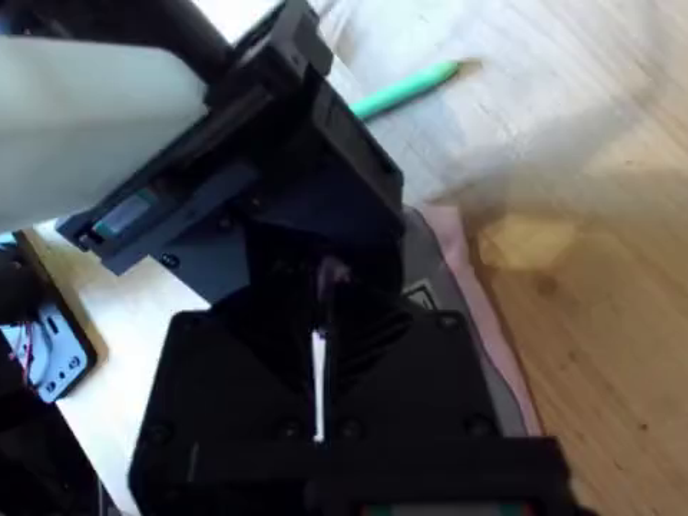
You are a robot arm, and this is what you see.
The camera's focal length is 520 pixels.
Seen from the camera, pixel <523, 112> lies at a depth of 273 millimetres.
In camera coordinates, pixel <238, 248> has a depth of 167 millimetres.
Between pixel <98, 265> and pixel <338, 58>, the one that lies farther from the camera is pixel <98, 265>.
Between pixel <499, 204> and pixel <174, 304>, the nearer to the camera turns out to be pixel <499, 204>.
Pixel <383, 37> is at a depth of 298 millimetres.
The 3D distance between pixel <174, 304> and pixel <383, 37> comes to 225 millimetres.
